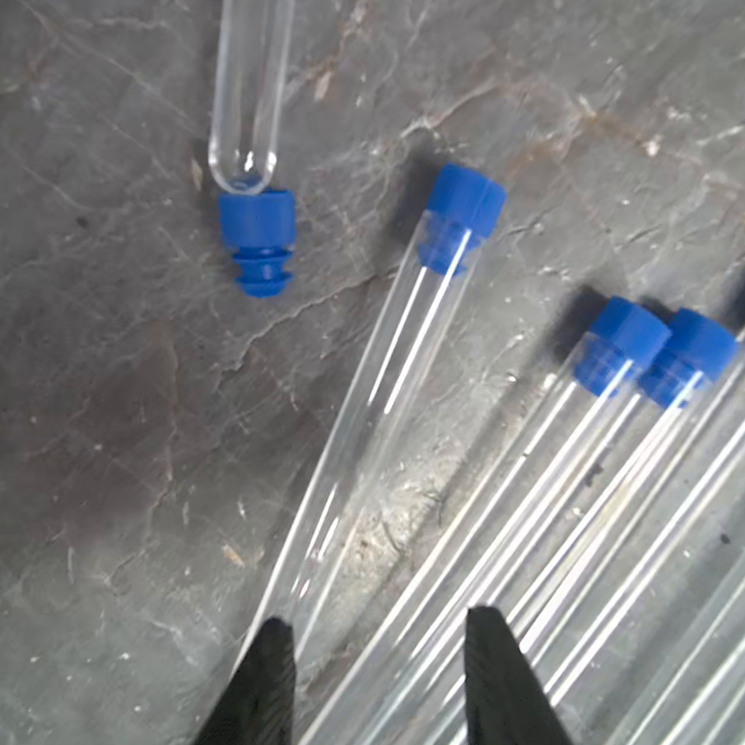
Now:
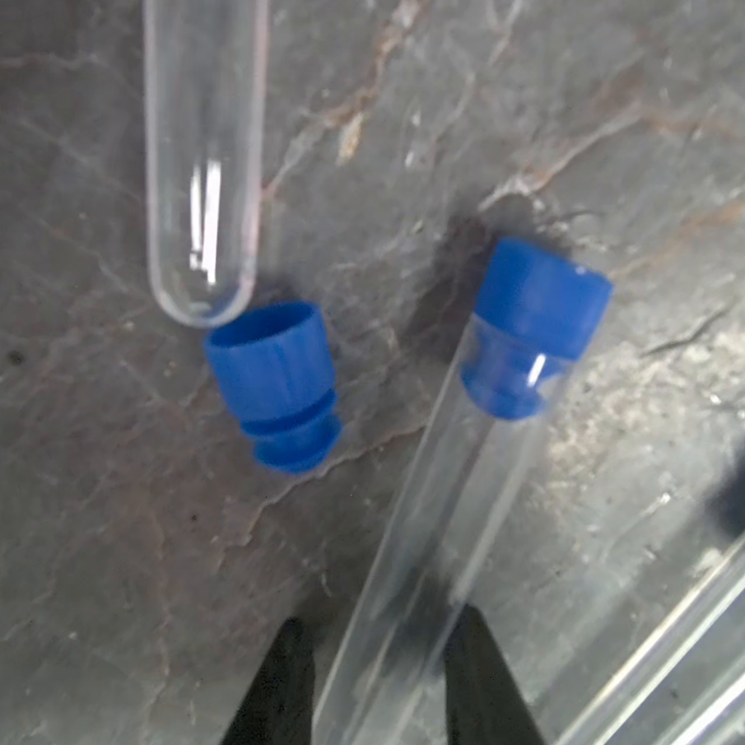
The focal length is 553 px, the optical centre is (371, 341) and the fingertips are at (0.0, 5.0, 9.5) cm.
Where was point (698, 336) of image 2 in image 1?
[533, 226]
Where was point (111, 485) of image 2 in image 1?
[142, 321]
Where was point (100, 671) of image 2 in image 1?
[116, 478]
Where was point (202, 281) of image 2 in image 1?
[245, 164]
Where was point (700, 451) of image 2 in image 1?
[539, 303]
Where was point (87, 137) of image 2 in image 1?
[152, 73]
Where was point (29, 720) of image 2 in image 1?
[52, 526]
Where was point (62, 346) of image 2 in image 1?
[118, 215]
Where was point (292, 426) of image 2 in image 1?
[282, 260]
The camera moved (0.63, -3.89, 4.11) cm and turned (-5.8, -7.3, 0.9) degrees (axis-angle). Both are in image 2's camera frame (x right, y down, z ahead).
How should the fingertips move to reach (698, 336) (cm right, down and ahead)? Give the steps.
In image 1: (533, 226)
Lens distortion: small
Corrected for the turn = (533, 226) rotated by (5.8, 7.3, -0.9) degrees = (616, 156)
Disparity in y = 156 - 336 = -180 px
Pixels from centre = 156 - 341 = -185 px
Depth = (focal length × move down - pixels from centre × move ahead) / disparity = (553 × (-3.89) - (-185) × 4.11) / (-180) = (-2151.17 - (-760.35)) / (-180) = -1390.82 / (-180) = 7.7 cm
Right of the camera = (x - centre x) × depth / focal length = (698 - 371) × 7.7 / 553 = 4.6 cm
Down from the camera = (y - centre y) × depth / focal length = (336 - 341) × 7.7 / 553 = -0.1 cm
From the fingertips = (right, down, depth) - fingertips = (4.6, -0.1, 7.7) - (0.0, 5.0, 9.5) = (4.6, -5.1, -1.8) cm
Between the fingers? no
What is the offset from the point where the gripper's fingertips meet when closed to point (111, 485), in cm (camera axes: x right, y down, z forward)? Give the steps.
In image 1: (142, 321)
Lens distortion: small
Corrected for the turn = (142, 321) rotated by (5.8, 7.3, -0.9) degrees = (219, 270)
Disparity in y = 270 - 485 = -215 px
Pixels from centre = 270 - 341 = -71 px
Depth = (focal length × move down - pixels from centre × move ahead) / disparity = (553 × (-3.89) - (-71) × 4.11) / (-215) = (-2151.17 - (-291.81)) / (-215) = -1859.36 / (-215) = 8.6 cm
Right of the camera ≈ -4.1 cm
Down from the camera ≈ 2.1 cm
From the fingertips = (right, down, depth) - fingertips = (-4.1, 2.1, 8.6) - (0.0, 5.0, 9.5) = (-4.1, -2.9, -0.9) cm
Between the fingers? no
